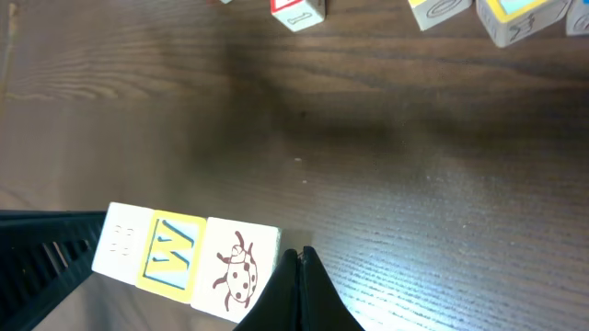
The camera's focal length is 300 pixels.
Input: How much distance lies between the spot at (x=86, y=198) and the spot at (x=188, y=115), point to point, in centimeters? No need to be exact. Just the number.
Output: 23
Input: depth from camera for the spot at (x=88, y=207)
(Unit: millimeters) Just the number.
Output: 406
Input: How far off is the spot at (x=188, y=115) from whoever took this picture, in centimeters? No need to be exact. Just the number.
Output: 30
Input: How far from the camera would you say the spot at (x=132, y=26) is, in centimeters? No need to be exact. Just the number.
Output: 38
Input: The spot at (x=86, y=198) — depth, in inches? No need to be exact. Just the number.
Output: 16
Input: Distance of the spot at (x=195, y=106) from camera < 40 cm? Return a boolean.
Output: true
